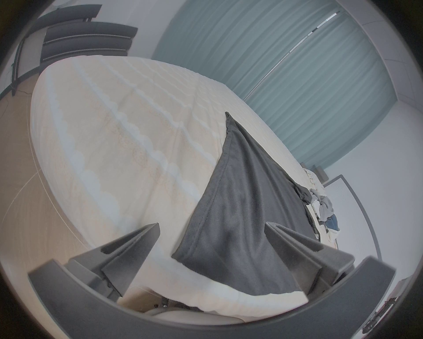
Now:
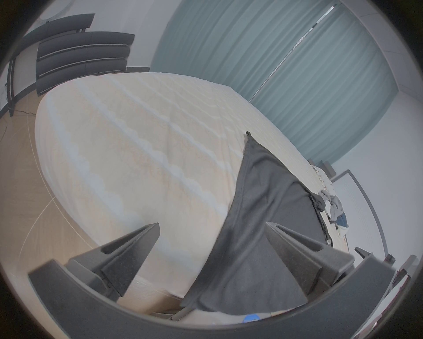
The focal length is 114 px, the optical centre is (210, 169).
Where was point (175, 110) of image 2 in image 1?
[147, 83]
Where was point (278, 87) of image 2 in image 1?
[274, 88]
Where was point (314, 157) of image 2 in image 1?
[306, 161]
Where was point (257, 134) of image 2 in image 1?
[239, 120]
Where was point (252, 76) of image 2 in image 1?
[248, 75]
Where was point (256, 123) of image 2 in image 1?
[242, 114]
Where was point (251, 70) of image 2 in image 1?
[247, 69]
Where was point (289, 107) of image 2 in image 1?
[284, 109]
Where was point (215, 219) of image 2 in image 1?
[143, 161]
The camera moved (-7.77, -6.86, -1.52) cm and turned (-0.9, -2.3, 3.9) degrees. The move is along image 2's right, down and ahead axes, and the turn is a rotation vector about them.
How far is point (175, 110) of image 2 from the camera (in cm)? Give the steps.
Same point in image 1: (147, 83)
Lens distortion: too large to triangulate
Depth by eye: about 23.0 cm
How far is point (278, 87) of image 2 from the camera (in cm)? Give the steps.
Same point in image 1: (274, 88)
Lens distortion: too large to triangulate
Depth by eye: about 108.8 cm
